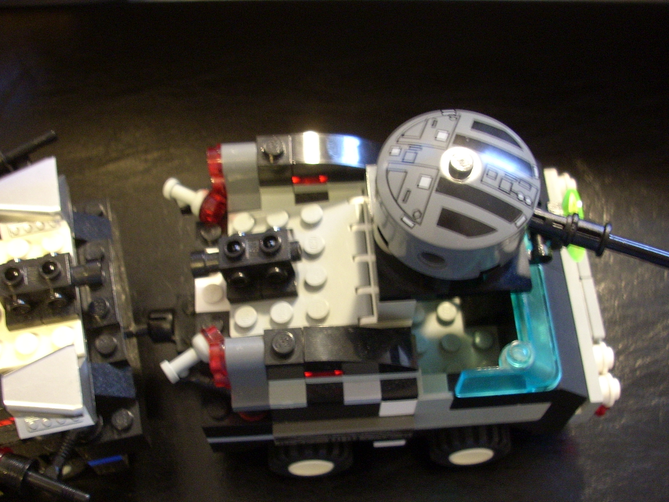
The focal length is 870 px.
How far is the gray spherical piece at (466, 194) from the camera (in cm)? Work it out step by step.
Edge pixels: (453, 109), (453, 280)
Actual size ≈ 3.4 cm
Size in the image = 280 − 109 = 171 px
Depth = focal length × actual size ÷ size in the image = 870 × 3.4 ÷ 171 = 17.3 cm
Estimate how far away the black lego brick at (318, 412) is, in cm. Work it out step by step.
Edge pixels: (271, 414), (378, 408)
Actual size ≈ 2.4 cm
Size in the image = √((378 − 271)² + (414 − 408)²) = 107 px
Depth = focal length × actual size ÷ size in the image = 870 × 2.4 ÷ 107 = 19.5 cm
